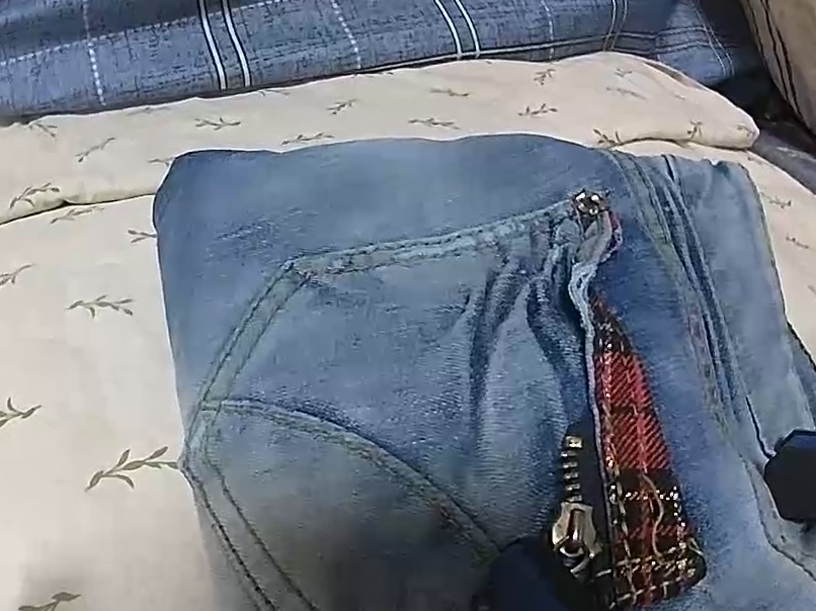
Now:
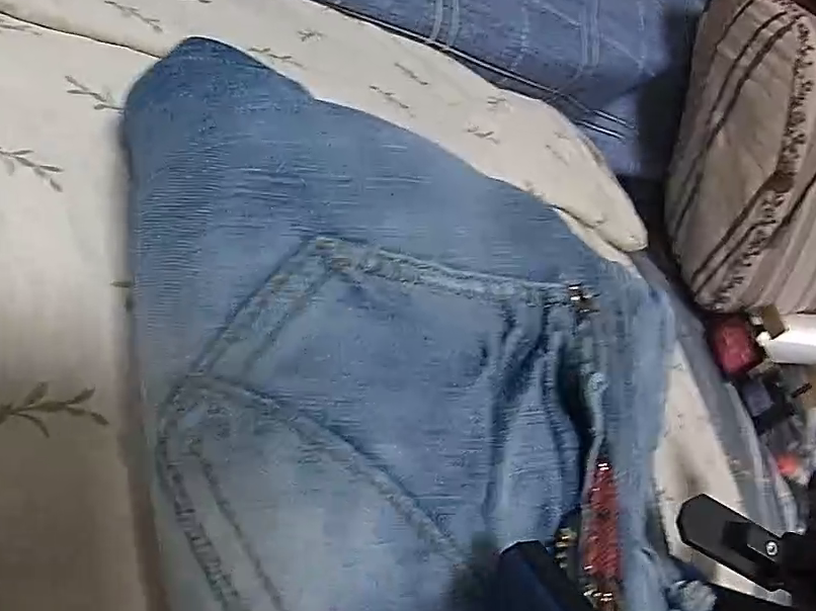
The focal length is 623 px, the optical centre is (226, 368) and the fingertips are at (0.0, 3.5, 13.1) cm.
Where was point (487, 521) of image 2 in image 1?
[471, 454]
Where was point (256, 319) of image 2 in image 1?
[236, 345]
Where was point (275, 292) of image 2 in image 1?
[250, 319]
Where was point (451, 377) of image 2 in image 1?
[425, 334]
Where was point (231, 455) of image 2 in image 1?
[227, 454]
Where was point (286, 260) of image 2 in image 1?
[259, 291]
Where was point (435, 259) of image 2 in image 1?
[411, 236]
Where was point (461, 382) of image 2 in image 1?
[436, 335]
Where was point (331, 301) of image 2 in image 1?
[299, 308]
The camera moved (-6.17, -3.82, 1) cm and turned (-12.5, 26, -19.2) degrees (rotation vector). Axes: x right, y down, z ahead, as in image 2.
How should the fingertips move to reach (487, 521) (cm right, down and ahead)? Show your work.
Same point in image 1: (471, 454)
Lens distortion: large, but it mostly cancels out here
With the camera's turn undone = (471, 454) rotated by (12.5, -26, 19.2) degrees = (163, 341)
Disparity in x = 163 − 487 = -324 px
Pixels from centre = 163 − 226 = -63 px
Depth = (focal length × move right − pixels from centre × move ahead) / disparity = (623 × (-6.17) − (-63) × 1) / (-324) = (-3843.91 − (-63)) / (-324) = -3780.91 / (-324) = 11.7 cm
Right of the camera ≈ 5.3 cm
Down from the camera ≈ 3.1 cm
From the fingertips = (right, down, depth) − fingertips = (5.3, 3.1, 11.7) − (0.0, 3.5, 13.1) = (5.3, -0.4, -1.4) cm
Would the fingertips close on that exact spot? no
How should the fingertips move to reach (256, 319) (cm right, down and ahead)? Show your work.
Same point in image 1: (236, 345)
Lens distortion: small
With the camera's turn undone = (236, 345) rotated by (12.5, -26, 19.2) degrees = (-32, 149)
Disparity in x = -32 − 256 = -288 px
Pixels from centre = -32 − 226 = -258 px
Depth = (focal length × move right − pixels from centre × move ahead) / disparity = (623 × (-6.17) − (-258) × 1) / (-288) = (-3843.91 − (-258)) / (-288) = -3585.91 / (-288) = 12.5 cm
Right of the camera = (x − centre x) × depth / focal length = (256 − 226) × 12.5 / 623 = 0.6 cm
Down from the camera = (y − centre y) × depth / focal length = (319 − 368) × 12.5 / 623 = -1.0 cm
From the fingertips = (right, down, depth) − fingertips = (0.6, -1.0, 12.5) − (0.0, 3.5, 13.1) = (0.6, -4.5, -0.6) cm
Would the fingertips close on that exact spot? no
